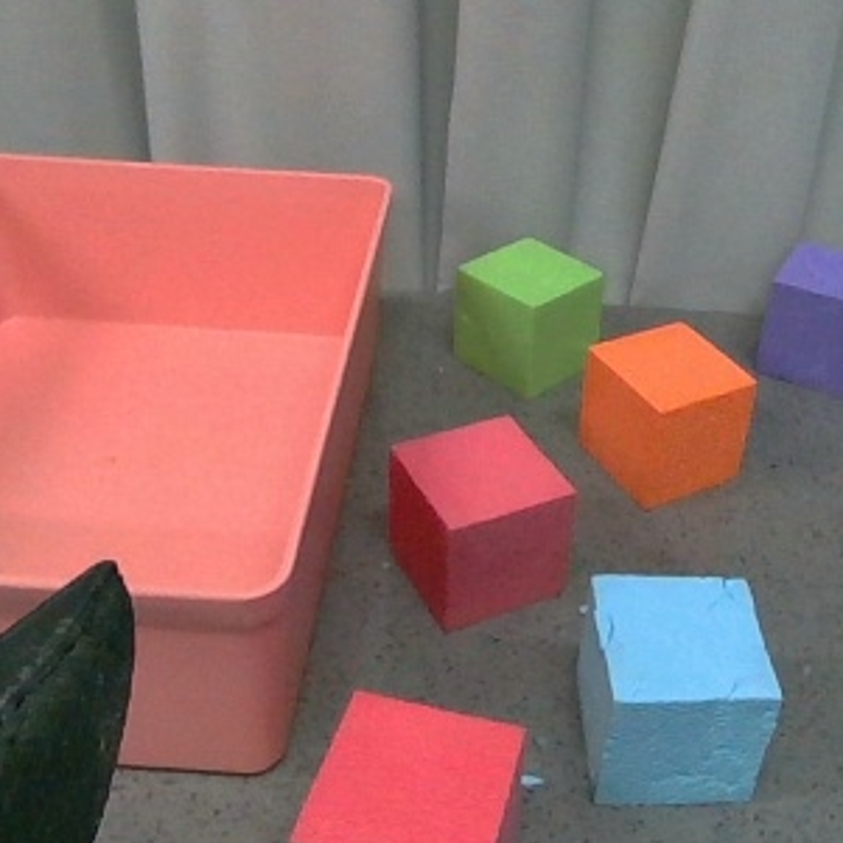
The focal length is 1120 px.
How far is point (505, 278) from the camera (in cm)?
63.2
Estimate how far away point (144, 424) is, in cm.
59.0
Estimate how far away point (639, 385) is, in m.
0.544
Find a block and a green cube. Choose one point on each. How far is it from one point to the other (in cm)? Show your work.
Block: pixel (413, 807), depth: about 33.9 cm
Green cube: pixel (525, 301), depth: about 61.1 cm
Offset across the image: about 18.4 cm
Depth offset = 61.1 - 33.9 = 27.2 cm
Distance = sqrt(offset across the image^2 + depth offset^2) = sqrt(18.4^2 + 27.2^2) = 32.8 cm
